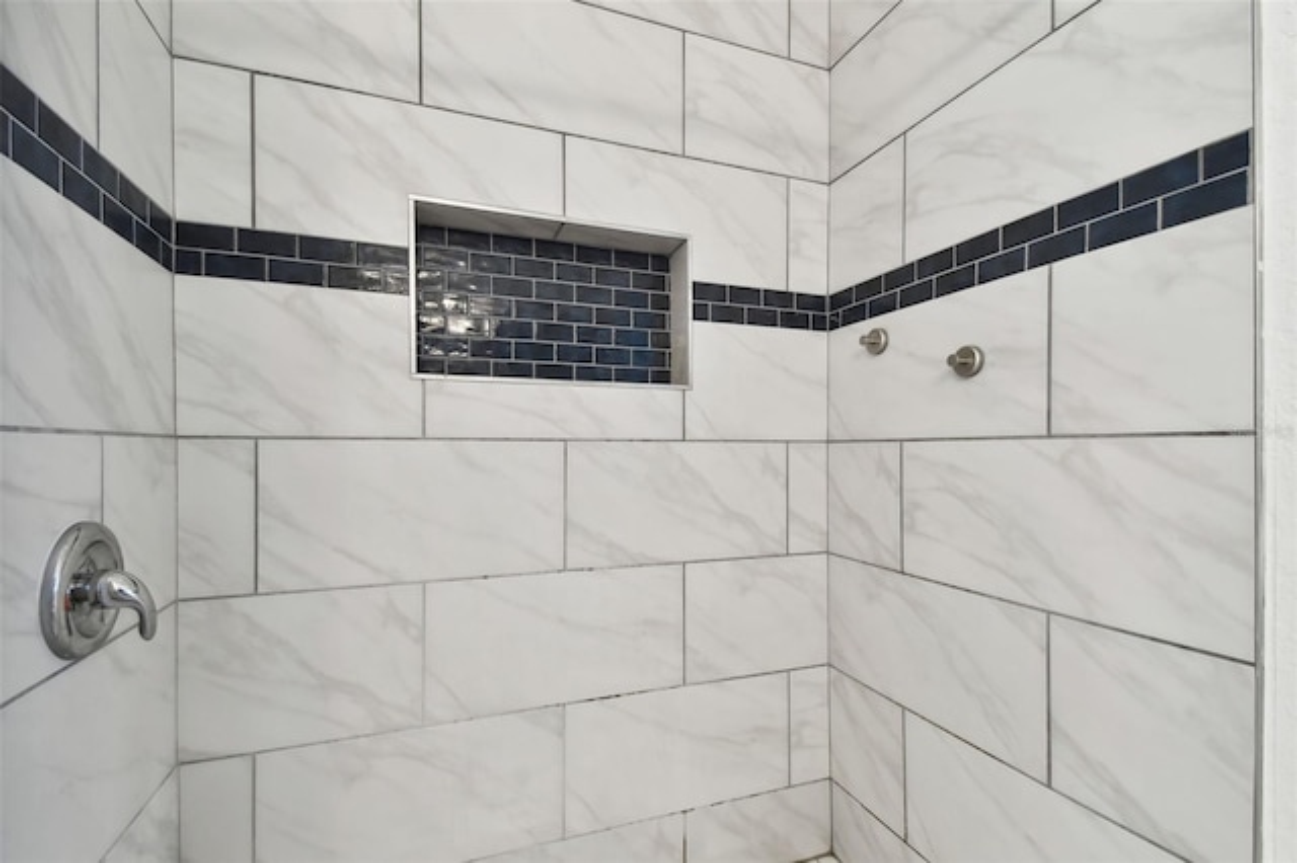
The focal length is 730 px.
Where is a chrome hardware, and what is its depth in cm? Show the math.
Location: (90, 592)
Edge pixels: (86, 655), (92, 521)
Size in the image = sqrt((92 - 86)**2 + (655 - 521)**2) = 134 px
Actual size ~ 17.8 cm
Depth = focal length * actual size / size in the image = 730 * 17.8 / 134 = 97.0 cm
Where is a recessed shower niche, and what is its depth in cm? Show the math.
Location: (546, 298)
Edge pixels: (412, 278), (688, 319)
Size in the image = sqrt((688 - 412)**2 + (319 - 278)**2) = 279 px
Actual size ~ 63.9 cm
Depth = focal length * actual size / size in the image = 730 * 63.9 / 279 = 167.2 cm
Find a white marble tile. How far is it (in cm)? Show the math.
Location: (1095, 531)
Edge pixels: (908, 499), (1253, 556)
Size in the image = sqrt((1253 - 908)**2 + (556 - 499)**2) = 350 px
Actual size ~ 54.7 cm
Depth = focal length * actual size / size in the image = 730 * 54.7 / 350 = 114.1 cm
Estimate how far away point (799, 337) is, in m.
1.775
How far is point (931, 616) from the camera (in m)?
1.468
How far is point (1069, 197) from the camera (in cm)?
120.2
